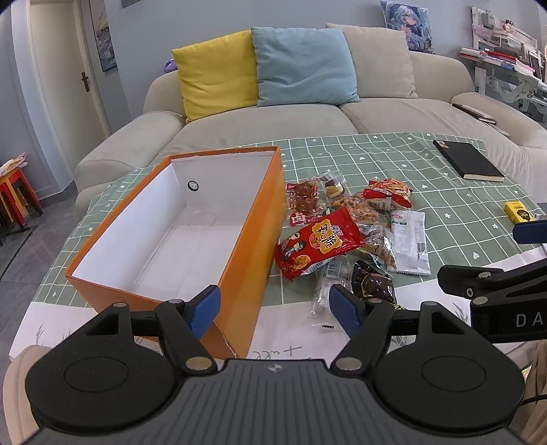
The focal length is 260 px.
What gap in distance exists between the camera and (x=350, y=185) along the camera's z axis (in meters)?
0.494

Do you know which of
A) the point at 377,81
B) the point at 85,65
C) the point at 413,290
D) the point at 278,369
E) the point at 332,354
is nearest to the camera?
the point at 278,369

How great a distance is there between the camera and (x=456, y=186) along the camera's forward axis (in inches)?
17.40

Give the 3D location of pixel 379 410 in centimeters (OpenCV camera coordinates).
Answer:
(2.3, 4.0, 4.2)

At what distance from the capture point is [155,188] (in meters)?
0.406

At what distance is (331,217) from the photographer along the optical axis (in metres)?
0.355

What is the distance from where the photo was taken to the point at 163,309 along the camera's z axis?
9.0 centimetres

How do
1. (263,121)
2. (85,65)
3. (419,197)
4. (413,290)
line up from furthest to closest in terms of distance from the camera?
(85,65) > (263,121) > (419,197) > (413,290)

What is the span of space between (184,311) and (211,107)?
1160 mm

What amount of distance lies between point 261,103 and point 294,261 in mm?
914

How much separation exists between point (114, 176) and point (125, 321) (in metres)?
0.863

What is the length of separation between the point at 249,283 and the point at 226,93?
1051 mm

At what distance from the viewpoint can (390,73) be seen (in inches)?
38.02

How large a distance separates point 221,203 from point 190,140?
47.6 centimetres

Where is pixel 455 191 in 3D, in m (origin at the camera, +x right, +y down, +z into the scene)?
(0.377, -0.079, 0.434)

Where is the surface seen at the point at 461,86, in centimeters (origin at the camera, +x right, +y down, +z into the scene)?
(111.0, -85.1, 103.9)

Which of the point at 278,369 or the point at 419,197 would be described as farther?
the point at 419,197

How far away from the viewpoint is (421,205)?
0.414 m

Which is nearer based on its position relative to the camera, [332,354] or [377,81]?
[332,354]

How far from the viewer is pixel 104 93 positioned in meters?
2.074

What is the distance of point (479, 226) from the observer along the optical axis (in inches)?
13.83

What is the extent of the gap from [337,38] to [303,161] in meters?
0.797

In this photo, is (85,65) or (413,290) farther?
(85,65)
